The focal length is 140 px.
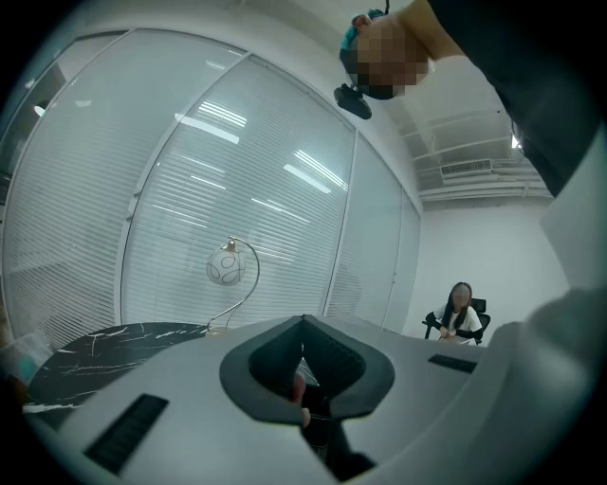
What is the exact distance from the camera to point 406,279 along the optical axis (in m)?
1.701

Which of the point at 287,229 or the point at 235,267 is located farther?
the point at 287,229

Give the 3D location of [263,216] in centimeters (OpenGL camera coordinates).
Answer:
(-20.2, 12.8, -67.9)

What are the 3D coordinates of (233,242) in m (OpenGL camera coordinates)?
(-0.244, 0.002, -0.464)

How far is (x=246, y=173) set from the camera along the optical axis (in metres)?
0.620

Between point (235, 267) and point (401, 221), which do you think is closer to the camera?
point (235, 267)

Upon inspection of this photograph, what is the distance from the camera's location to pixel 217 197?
0.558 metres

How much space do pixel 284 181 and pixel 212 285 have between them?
62.4 centimetres

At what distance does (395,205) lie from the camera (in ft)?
4.809

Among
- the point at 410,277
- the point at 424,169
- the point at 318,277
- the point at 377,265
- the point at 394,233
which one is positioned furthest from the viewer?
the point at 424,169

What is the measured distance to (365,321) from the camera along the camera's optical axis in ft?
3.809

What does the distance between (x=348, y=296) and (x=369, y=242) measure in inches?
18.86

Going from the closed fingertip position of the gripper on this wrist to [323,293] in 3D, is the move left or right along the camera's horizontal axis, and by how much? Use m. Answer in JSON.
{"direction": "right", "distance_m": 0.119}

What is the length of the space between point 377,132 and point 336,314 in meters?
1.917

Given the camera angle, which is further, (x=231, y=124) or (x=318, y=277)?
(x=318, y=277)

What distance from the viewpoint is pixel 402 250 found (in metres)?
1.569

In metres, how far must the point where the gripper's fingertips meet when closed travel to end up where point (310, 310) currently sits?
0.831

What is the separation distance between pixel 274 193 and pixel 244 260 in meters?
0.397

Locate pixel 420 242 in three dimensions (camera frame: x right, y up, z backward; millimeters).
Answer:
(1992, 8, -2065)

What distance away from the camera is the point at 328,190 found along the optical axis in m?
0.904

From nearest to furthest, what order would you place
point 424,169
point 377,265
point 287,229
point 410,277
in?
point 287,229, point 377,265, point 410,277, point 424,169

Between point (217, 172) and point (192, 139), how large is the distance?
21.0 centimetres

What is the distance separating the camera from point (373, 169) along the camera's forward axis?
47.63 inches

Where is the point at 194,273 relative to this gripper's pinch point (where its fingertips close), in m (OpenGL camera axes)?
(-0.470, -0.077, -0.401)

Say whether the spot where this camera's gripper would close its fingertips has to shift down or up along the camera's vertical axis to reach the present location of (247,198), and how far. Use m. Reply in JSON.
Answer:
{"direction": "up", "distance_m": 0.261}

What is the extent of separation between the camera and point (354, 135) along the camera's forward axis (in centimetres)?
107.7

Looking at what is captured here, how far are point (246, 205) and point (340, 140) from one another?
921 mm
